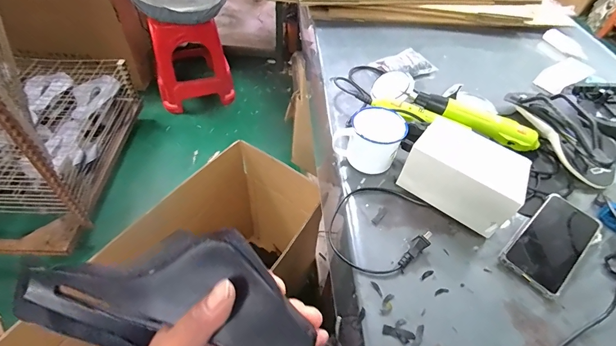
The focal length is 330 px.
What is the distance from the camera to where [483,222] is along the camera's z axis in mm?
479

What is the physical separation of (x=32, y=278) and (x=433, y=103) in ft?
2.007

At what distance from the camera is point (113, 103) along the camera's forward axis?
145.2cm

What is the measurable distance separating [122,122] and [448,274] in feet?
5.069

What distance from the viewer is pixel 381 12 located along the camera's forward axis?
0.892 meters

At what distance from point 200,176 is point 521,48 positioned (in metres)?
0.927

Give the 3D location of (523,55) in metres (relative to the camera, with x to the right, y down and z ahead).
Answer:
(0.559, -0.304, 0.856)

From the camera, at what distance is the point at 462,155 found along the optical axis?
18.95 inches

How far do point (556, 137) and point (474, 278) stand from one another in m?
0.347

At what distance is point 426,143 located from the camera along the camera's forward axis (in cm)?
48.3

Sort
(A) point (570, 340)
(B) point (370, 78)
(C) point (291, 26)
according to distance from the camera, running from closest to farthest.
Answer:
(A) point (570, 340), (B) point (370, 78), (C) point (291, 26)

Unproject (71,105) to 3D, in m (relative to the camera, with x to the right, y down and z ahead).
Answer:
(-0.975, -0.276, 1.359)

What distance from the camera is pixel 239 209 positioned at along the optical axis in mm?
1083

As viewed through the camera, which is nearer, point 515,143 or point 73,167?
point 515,143

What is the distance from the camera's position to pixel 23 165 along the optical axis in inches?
42.40

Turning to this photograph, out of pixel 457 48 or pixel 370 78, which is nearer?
pixel 370 78

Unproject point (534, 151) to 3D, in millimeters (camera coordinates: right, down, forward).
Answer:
(421, -40, 613)

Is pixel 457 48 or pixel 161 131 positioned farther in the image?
pixel 161 131

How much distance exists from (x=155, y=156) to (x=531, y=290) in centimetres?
162.0

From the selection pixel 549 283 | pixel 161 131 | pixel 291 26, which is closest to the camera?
pixel 549 283

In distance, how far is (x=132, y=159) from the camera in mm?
1609

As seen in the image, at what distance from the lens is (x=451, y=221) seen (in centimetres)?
51.4

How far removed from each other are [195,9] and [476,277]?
5.023ft
